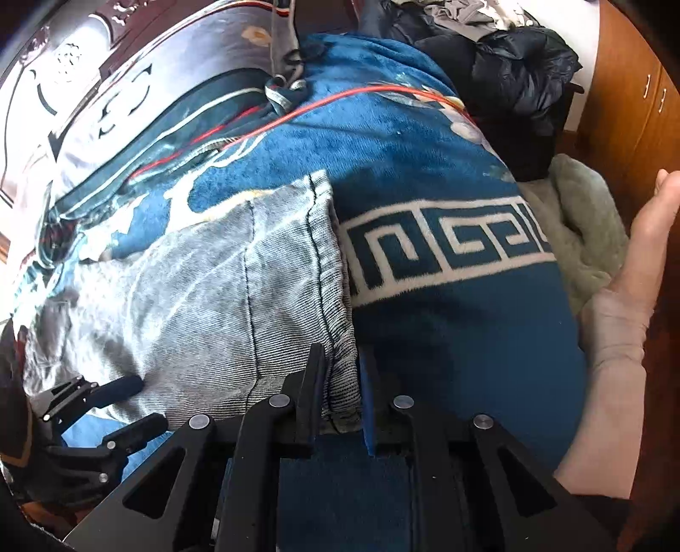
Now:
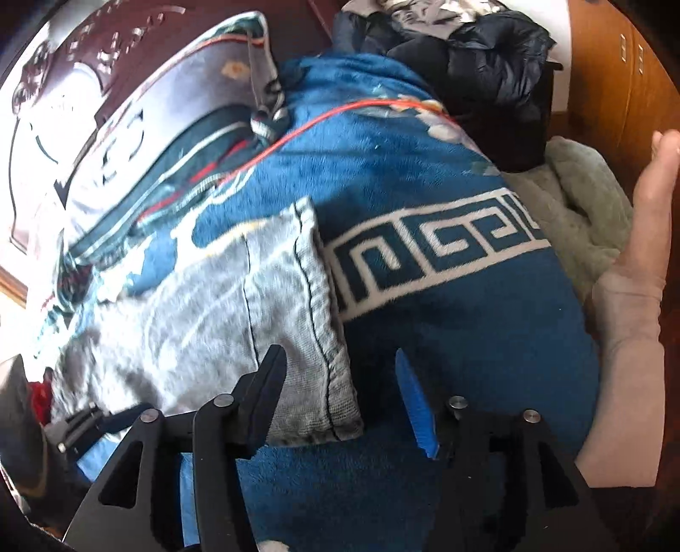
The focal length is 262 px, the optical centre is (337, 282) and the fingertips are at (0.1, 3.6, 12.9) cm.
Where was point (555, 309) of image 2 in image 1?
[556, 323]
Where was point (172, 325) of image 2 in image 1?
[159, 292]
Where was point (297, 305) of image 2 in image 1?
[303, 278]
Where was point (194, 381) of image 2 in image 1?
[179, 354]
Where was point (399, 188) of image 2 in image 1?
[419, 179]
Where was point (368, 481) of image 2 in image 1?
[366, 478]
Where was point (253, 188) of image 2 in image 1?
[261, 156]
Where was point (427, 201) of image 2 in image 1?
[447, 197]
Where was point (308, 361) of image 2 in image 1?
[309, 338]
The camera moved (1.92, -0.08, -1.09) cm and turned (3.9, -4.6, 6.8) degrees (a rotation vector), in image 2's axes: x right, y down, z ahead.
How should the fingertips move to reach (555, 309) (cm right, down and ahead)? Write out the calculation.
Same point in image 1: (556, 323)
Lens distortion: too large to triangulate
Estimated depth ~ 12.6 cm
Right of the camera ~ 14.3 cm
Down from the camera ~ 1.8 cm
Offset = (right, down, depth) - fingertips = (14.3, 1.8, 12.6) - (0.1, 3.6, 12.9) = (14.2, -1.8, -0.3) cm
Between the fingers? no
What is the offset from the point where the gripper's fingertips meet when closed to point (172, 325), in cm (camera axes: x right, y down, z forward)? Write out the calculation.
Same point in image 1: (159, 292)
Lens distortion: large, but it has little effect on this depth
With the camera's turn undone = (159, 292) rotated by (-3.9, 4.6, -6.8) degrees = (190, 328)
Shift in x = 190 - 172 = 18 px
Pixels from centre = 190 - 337 = -147 px
Depth = (focal length * move right - pixels from centre * move ahead) / shift = (262 * 1.92 - (-147) * (-1.09)) / 18 = (503.04 - 160.23) / 18 = 342.81 / 18 = 19.0 cm
Right of the camera ~ -14.1 cm
Down from the camera ~ 3.7 cm
Offset = (right, down, depth) - fingertips = (-14.1, 3.7, 19.0) - (0.1, 3.6, 12.9) = (-14.2, 0.1, 6.1) cm
Between the fingers? no
